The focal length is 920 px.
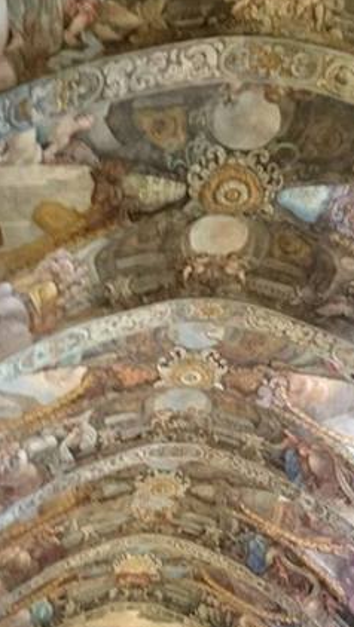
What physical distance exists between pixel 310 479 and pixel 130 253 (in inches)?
250

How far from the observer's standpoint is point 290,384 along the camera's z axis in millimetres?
14671

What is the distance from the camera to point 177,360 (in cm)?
1423

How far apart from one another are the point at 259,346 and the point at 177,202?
3358 millimetres

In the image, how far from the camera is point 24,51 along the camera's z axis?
8.85 m

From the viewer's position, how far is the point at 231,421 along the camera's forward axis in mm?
15708

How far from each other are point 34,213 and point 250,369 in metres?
4.90

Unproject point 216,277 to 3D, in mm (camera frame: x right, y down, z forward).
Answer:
(520, -461, 12322)

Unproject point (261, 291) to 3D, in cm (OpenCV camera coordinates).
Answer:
(112, -27, 1243)

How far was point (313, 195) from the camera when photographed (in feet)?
37.1

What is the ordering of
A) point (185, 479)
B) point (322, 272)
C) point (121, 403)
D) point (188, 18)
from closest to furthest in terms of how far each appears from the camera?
point (188, 18) → point (322, 272) → point (121, 403) → point (185, 479)

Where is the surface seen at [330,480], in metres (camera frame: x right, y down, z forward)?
(2.70, 2.93, 15.92)

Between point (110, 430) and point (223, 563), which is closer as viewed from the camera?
point (110, 430)

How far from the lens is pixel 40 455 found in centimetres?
1545

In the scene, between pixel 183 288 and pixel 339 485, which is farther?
pixel 339 485

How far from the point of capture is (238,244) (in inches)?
469

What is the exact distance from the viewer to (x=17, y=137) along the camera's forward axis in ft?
33.2

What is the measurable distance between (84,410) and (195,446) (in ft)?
8.73

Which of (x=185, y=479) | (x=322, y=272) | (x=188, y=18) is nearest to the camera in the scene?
(x=188, y=18)

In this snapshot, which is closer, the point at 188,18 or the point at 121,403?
the point at 188,18

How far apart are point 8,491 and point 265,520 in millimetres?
5611

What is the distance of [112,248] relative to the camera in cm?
1167

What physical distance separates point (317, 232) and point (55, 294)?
3356 mm
